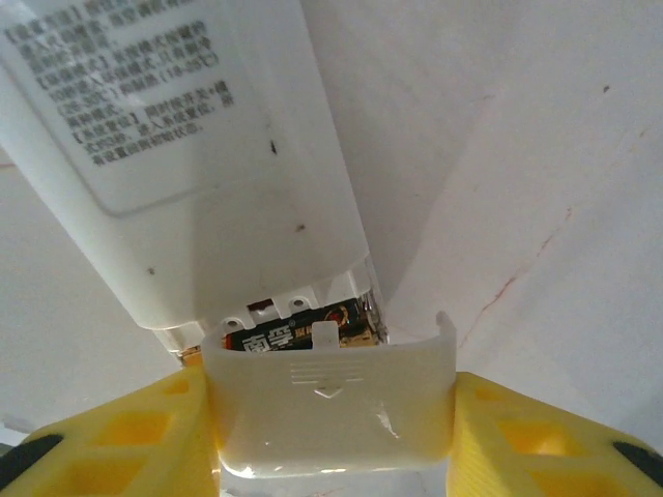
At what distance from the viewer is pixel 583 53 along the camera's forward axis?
8.6 cm

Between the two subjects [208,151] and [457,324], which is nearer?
[208,151]

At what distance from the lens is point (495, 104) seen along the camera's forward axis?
0.291ft

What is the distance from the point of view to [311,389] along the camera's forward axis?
82 mm

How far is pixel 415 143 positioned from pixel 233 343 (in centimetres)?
6.1

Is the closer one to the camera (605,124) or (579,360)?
(605,124)

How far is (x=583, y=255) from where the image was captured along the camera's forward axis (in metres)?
0.12

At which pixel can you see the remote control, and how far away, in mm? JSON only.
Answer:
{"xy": [186, 155], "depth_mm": 66}

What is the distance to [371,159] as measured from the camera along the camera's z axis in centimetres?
9.0

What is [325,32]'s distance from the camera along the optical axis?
75 millimetres

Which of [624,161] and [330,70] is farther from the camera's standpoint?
[624,161]

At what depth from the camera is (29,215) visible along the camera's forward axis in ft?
0.27

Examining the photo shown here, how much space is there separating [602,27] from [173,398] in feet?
0.38

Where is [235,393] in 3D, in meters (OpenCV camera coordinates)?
(-0.019, 0.029, 0.082)

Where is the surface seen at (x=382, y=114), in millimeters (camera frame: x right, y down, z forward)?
(11, -28, 85)

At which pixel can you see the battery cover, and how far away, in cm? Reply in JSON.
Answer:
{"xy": [332, 393], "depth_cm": 8.2}

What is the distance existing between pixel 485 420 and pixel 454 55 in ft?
0.23

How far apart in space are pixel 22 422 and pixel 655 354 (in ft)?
0.68

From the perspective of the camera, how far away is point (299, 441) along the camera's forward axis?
0.08 m
